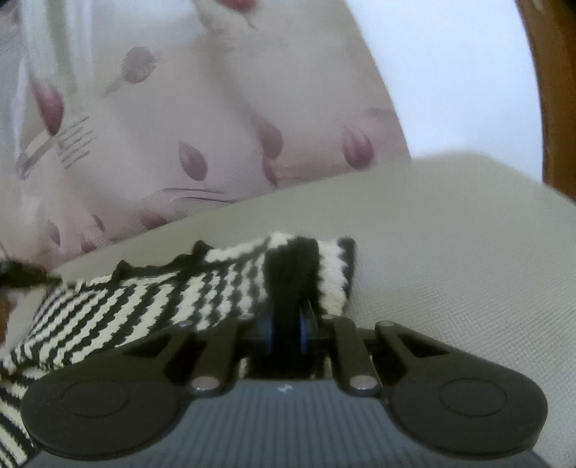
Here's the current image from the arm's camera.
Operator: Kindly provide the distance between the white wall @ (x=450, y=72) and the spot at pixel (x=237, y=138).
Robot: roughly 42.4 cm
Operator: Between the beige cushion @ (x=450, y=252) and the white wall @ (x=450, y=72), what's closest to the camera?
Robot: Closer: the beige cushion
Operator: What is the distance between the camera and the spot at pixel (x=237, y=138)?
Robot: About 44.4 cm from the camera.
Operator: How far does the spot at pixel (x=284, y=47) lie from the point of view of this shot?
Robot: Looks like 33.7 cm.
Operator: Tell me the distance between the camera and the spot at pixel (x=113, y=67).
Robot: Its depth is about 34.6 cm.
Operator: Does the camera see the spot at pixel (x=274, y=79) from a shorter distance than the spot at pixel (x=522, y=266)? Yes or no?
Robot: no
Operator: How far back from the lens is the spot at pixel (x=520, y=253)?
Robot: 17.7 cm, roughly.
